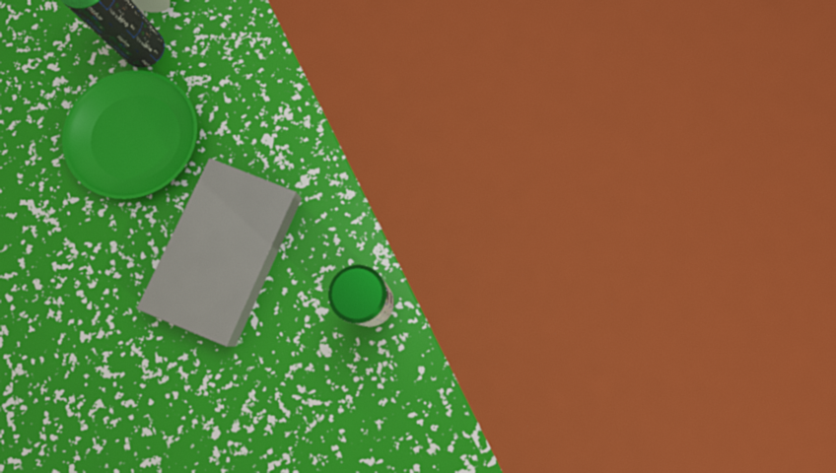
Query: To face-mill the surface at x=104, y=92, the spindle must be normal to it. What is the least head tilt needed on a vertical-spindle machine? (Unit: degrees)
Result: 31
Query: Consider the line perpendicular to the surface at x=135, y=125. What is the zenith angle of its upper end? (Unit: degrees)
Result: 0
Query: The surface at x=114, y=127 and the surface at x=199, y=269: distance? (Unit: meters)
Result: 0.215
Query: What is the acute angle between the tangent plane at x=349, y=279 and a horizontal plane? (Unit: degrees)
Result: 0
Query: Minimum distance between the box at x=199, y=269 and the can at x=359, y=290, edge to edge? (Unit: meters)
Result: 0.095
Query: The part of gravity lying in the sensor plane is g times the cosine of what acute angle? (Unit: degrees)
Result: 80
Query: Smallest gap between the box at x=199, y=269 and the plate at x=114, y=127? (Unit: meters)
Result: 0.027
